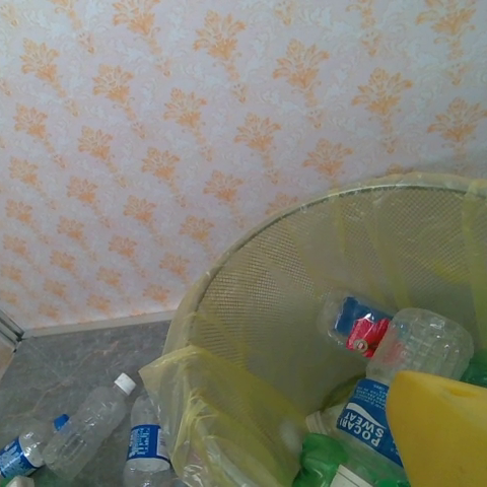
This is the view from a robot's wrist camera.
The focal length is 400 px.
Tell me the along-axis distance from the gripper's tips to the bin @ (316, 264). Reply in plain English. The forward offset of the bin @ (316, 264) from the gripper's fingertips along the approach axis is 261 millimeters.
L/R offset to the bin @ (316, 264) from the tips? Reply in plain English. The left/right displacement of the bin @ (316, 264) relative to the tool tip is 122 millimeters to the right.
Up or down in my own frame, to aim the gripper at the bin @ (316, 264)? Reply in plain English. To aim directly at the bin @ (316, 264), the end effector must shift, in its own frame, down.
